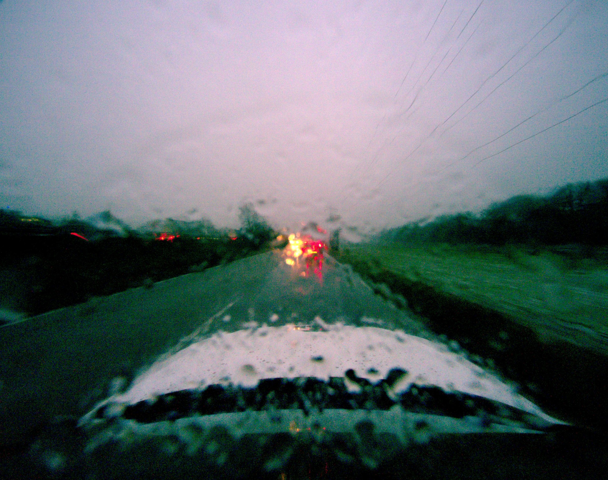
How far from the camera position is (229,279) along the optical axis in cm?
905

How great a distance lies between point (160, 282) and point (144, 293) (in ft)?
6.60

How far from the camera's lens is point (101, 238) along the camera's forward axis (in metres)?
20.1

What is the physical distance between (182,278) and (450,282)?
24542mm

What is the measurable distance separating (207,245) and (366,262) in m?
33.1

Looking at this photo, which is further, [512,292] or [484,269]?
[484,269]

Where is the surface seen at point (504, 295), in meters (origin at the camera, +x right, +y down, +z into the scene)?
(15.08, 4.30, 17.51)

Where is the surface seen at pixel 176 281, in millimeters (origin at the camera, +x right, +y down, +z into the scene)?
(-5292, 1694, 9170)

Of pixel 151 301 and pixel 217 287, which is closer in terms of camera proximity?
pixel 151 301

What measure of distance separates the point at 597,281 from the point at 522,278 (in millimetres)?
5164

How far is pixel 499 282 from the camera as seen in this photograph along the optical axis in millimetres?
22312

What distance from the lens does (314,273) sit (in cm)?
1949

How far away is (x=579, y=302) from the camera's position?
49.4ft

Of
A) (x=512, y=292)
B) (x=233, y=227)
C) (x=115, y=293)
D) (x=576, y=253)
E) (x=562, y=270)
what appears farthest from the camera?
(x=233, y=227)

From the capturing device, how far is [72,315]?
495cm

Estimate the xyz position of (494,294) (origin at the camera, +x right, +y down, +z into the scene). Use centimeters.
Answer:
(1470, 434, 1798)

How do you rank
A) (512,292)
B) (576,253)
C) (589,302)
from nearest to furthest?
(589,302)
(512,292)
(576,253)

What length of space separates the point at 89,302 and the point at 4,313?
4.39 ft

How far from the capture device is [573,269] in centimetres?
2806

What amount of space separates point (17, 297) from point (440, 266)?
42.1 metres

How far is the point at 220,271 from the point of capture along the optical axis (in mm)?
11599

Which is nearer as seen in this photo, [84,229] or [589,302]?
[589,302]

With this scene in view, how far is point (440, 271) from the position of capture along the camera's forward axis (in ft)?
98.6
